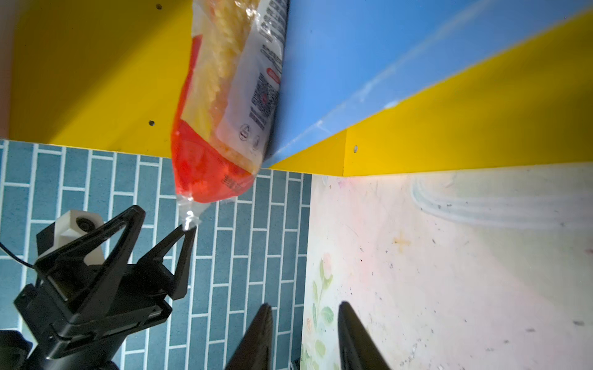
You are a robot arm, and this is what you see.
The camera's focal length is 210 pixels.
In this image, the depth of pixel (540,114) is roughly 0.12 meters.
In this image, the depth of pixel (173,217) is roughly 0.46 meters.
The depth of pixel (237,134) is 0.13 meters.
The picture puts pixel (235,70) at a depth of 0.13 meters.
